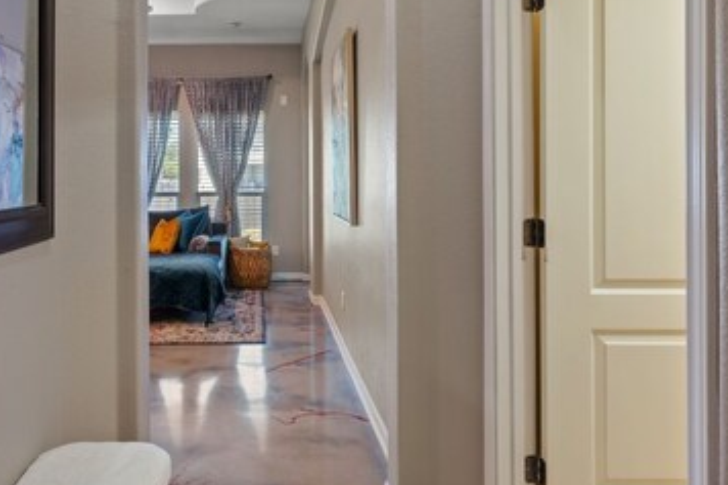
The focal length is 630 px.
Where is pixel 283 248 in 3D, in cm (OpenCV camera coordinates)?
(-101, 6, 764)

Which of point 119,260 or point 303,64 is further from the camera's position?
point 303,64

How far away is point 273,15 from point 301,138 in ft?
5.31

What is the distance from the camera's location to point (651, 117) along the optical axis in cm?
198

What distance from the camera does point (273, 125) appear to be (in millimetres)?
7460

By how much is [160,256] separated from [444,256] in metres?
4.09

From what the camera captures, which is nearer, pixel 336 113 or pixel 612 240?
pixel 612 240

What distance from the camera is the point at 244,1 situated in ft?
18.9

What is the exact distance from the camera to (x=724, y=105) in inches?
39.6

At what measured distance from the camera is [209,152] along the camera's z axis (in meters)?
7.32

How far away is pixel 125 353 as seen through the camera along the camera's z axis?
79.0 inches

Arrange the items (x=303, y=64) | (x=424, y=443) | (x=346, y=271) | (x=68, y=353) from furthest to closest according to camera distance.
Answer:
(x=303, y=64) > (x=346, y=271) > (x=424, y=443) > (x=68, y=353)

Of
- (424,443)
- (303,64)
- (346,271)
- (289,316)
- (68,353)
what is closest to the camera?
(68,353)

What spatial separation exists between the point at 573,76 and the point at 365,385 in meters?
2.22

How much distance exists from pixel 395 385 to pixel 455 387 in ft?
0.65

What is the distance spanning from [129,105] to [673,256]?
5.66 feet

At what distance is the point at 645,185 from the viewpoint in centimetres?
201

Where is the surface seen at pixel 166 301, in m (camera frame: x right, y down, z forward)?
(-1.66, 0.49, 5.16)

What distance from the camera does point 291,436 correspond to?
3.13m

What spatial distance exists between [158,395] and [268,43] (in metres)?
4.99

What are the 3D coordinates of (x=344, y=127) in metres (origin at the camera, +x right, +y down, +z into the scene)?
(-0.14, -0.77, 4.18)

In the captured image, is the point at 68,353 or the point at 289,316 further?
the point at 289,316

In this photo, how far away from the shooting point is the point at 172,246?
6.22m
